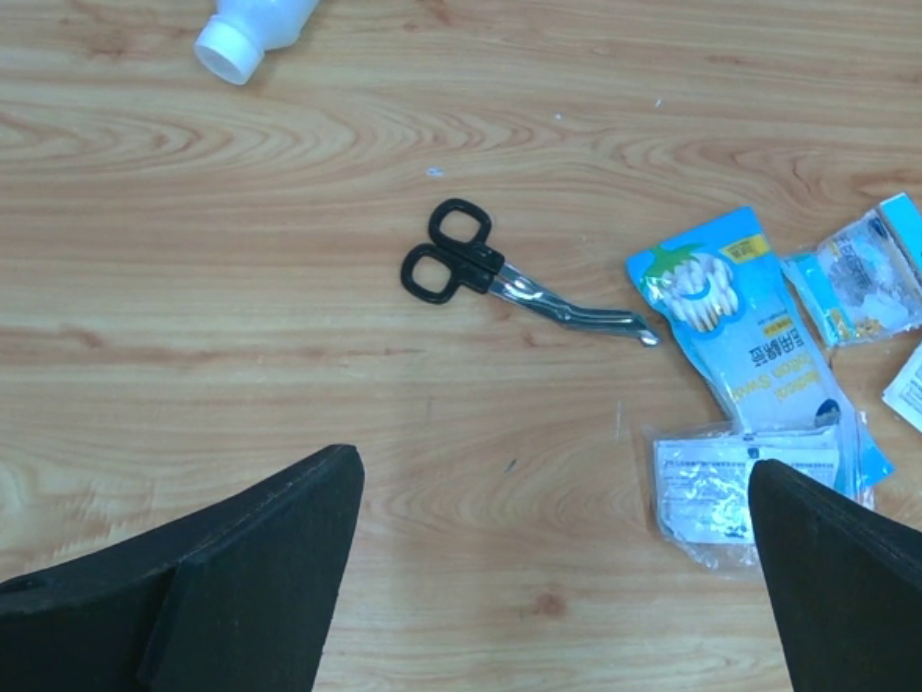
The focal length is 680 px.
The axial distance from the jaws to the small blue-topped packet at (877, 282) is 0.220 m.
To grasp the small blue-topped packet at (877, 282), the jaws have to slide right.
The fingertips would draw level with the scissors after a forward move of 0.205 m.
